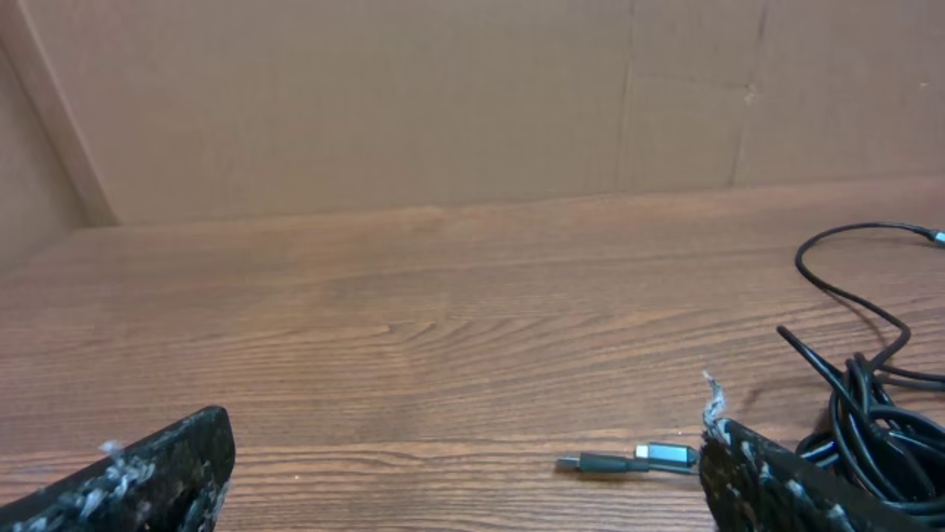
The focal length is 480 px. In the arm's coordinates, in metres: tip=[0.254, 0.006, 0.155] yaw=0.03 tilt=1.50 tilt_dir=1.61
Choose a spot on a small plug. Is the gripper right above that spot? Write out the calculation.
Small plug: at (637, 463)
Going straight down, the gripper lands: below the image
Offset right in the image ≈ 0.081 m
Offset up in the image ≈ 0.113 m
Image right, in the arm's axes = (cos(yaw), sin(yaw)) = (cos(0.03), sin(0.03)) = (1.000, 0.030)
Image up, in the arm's axes = (-sin(yaw), cos(yaw)) = (-0.030, 1.000)
Move = offset right * image right + offset up * image up = 0.081 * (1.000, 0.030) + 0.113 * (-0.030, 1.000) = (0.078, 0.115) m
New position = tip + move = (0.254, 0.006) + (0.078, 0.115) = (0.332, 0.121) m
Length of the move = sqrt(0.078^2 + 0.115^2) = 0.139 m
Lined up (within 0.02 m)? 0.139 >= 0.02, so no
